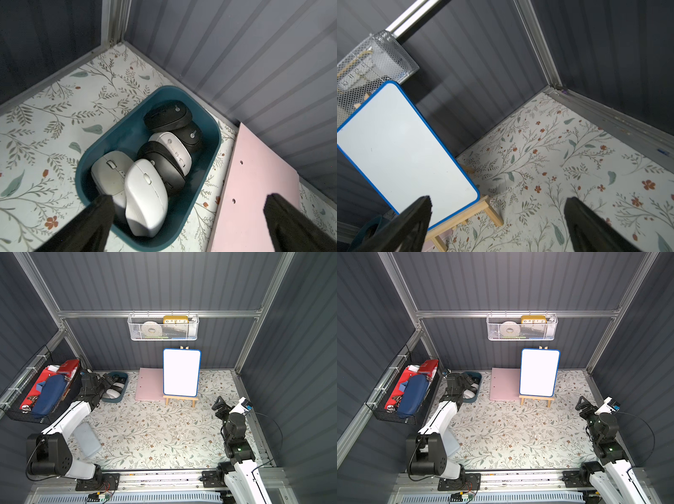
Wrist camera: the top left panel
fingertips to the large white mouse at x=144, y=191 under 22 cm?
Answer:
Yes.
